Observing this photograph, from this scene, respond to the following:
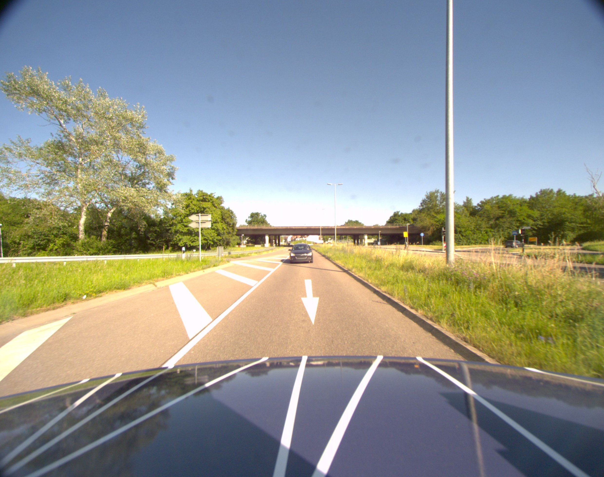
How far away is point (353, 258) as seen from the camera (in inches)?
572

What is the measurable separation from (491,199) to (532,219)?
11438mm

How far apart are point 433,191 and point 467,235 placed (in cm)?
1760

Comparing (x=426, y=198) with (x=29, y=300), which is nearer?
(x=29, y=300)

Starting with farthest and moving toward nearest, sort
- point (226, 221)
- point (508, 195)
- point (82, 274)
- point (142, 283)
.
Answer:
point (508, 195) > point (226, 221) > point (82, 274) > point (142, 283)

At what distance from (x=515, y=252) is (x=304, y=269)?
104 feet

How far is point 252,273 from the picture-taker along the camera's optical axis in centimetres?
1236

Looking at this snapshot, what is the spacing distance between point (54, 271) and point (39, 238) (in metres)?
29.9

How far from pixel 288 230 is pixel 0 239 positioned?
59.2m

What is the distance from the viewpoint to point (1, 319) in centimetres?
455

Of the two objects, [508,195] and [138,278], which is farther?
[508,195]

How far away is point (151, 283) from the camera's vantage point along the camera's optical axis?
29.1 ft

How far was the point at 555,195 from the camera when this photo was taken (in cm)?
5874

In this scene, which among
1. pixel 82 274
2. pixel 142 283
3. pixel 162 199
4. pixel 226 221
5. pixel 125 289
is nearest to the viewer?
pixel 125 289

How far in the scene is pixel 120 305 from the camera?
6570mm

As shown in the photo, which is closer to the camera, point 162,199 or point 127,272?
point 127,272

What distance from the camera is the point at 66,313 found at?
5.43 m

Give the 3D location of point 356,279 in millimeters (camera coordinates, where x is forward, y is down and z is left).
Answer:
(8916, 1665, -2217)

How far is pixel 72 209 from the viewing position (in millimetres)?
23880

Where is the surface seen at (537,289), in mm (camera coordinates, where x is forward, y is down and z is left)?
(3649, 864, -3941)

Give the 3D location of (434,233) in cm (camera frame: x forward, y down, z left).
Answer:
(6637, -156, -3974)

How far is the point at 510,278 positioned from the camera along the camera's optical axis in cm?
472

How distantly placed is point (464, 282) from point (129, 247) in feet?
150
